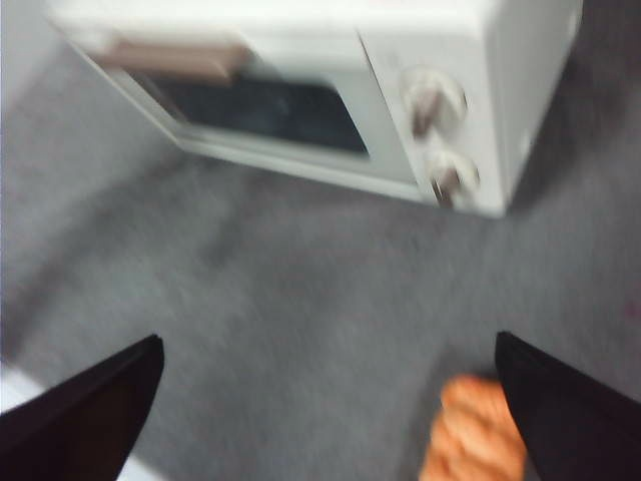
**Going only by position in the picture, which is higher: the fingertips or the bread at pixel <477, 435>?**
the fingertips

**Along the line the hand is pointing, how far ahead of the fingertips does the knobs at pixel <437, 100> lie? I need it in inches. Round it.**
around 6 inches

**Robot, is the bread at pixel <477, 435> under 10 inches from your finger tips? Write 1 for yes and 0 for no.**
1

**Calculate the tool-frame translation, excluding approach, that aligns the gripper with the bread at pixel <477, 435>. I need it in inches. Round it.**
3 inches to the right, then 5 inches down

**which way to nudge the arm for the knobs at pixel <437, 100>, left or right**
right

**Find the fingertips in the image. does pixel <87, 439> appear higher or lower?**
lower

